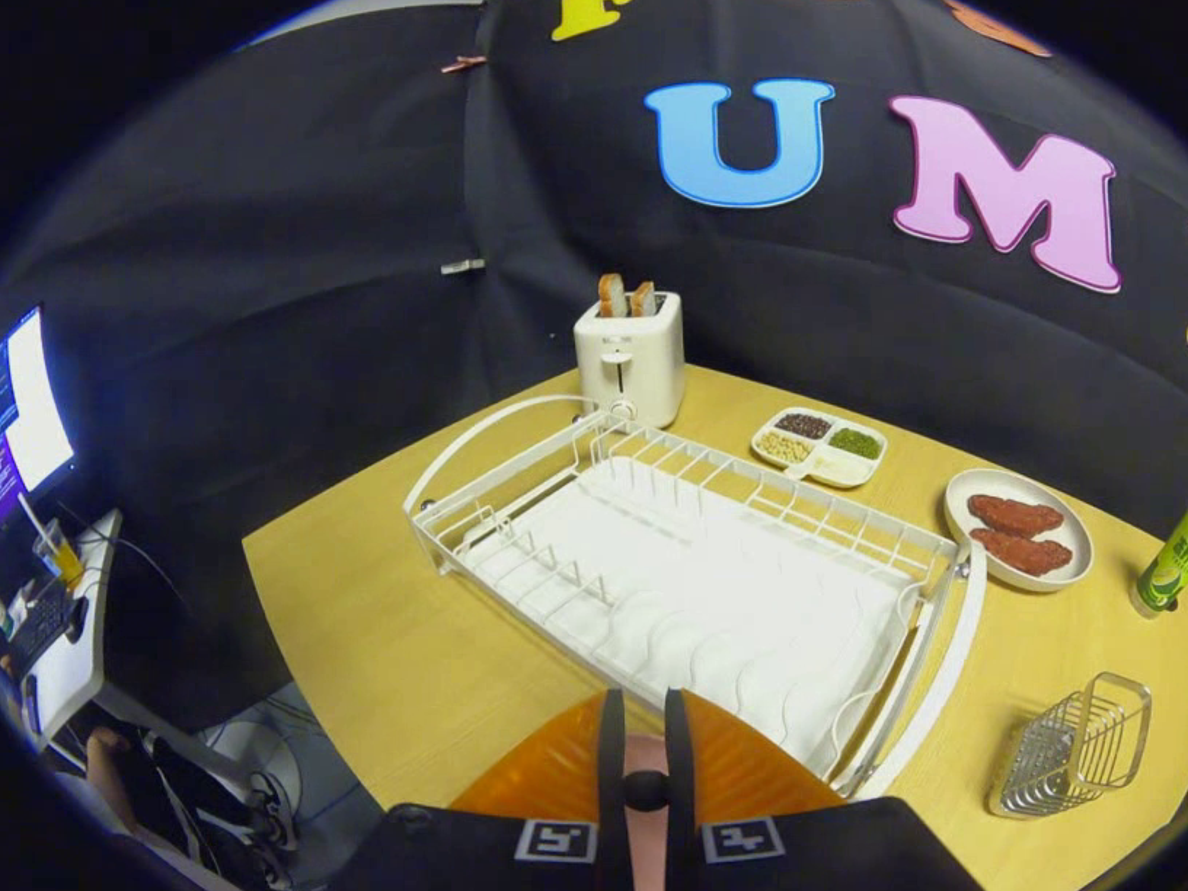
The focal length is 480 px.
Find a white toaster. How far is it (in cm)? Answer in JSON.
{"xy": [628, 348], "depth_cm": 52.0}
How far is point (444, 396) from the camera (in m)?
0.942
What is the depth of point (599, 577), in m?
0.402
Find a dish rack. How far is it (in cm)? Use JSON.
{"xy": [725, 584], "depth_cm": 38.9}
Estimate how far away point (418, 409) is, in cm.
91.1
